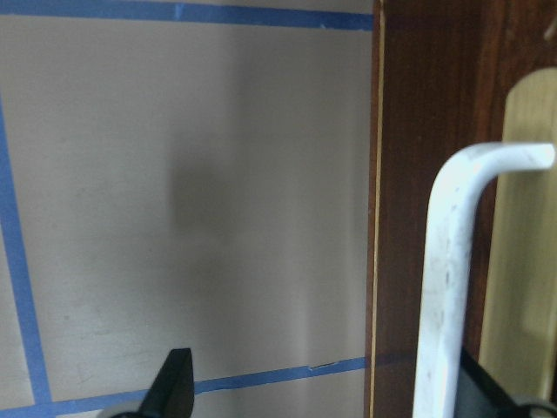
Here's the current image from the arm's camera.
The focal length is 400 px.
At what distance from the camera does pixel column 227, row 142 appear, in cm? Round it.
About 25 centimeters
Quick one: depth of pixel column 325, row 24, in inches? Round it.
About 10 inches
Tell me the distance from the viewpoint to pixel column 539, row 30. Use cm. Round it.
About 14 centimeters
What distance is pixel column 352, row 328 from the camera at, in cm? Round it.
About 30 centimeters
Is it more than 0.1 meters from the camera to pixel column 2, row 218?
Yes
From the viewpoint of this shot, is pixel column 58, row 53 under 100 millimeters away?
No
